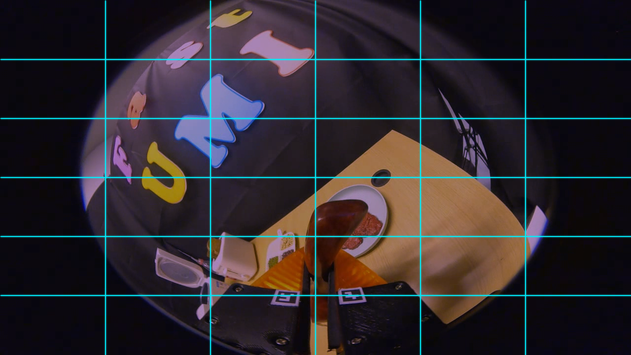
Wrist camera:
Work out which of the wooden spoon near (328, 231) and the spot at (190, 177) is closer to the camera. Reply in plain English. Looking at the wooden spoon near (328, 231) and the spot at (190, 177), what sits nearer the lens is the wooden spoon near (328, 231).
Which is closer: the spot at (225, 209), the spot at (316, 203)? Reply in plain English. Measured from the camera, the closer of the spot at (225, 209) and the spot at (316, 203) is the spot at (316, 203).
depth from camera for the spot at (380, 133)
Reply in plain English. The camera is separated from the spot at (380, 133) by 499 mm.
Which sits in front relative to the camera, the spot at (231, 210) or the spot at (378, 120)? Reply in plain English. Comparing how far the spot at (231, 210) and the spot at (378, 120) are from the camera, the nearer is the spot at (378, 120).
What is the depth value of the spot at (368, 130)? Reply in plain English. The spot at (368, 130) lies at roughly 495 mm from the camera.
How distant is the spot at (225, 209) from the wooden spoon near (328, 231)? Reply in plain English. A string stretched from the wooden spoon near (328, 231) to the spot at (225, 209) would measure 757 mm.
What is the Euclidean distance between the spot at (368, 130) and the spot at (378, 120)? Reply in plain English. The spot at (378, 120) lies at a distance from the spot at (368, 130) of about 58 mm.
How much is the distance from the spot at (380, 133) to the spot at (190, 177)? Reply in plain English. Measured in 3D, the distance from the spot at (380, 133) to the spot at (190, 177) is 833 mm.
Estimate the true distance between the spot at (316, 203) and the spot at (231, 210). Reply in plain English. Between the spot at (316, 203) and the spot at (231, 210), the distance is 450 mm.
